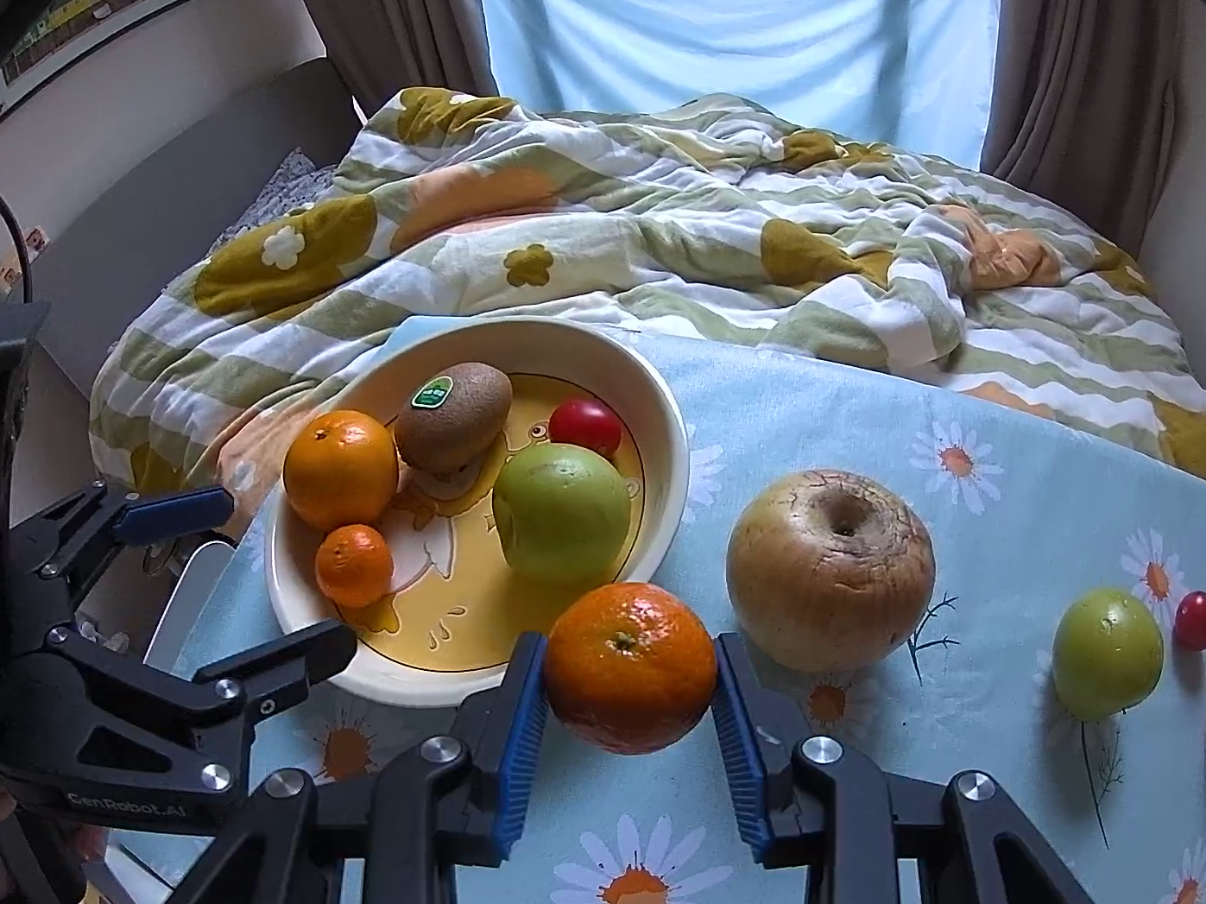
**Question:** Sliding the wrinkled apple straight sideways in the image until it meets the dimpled tangerine seen at (631, 666), which direction would it travel: left or right?
**Answer:** left

**Question:** Explaining to a person looking back at the camera: is the wrinkled apple on their right or left relative to the dimpled tangerine seen at (631, 666)?
**Answer:** left

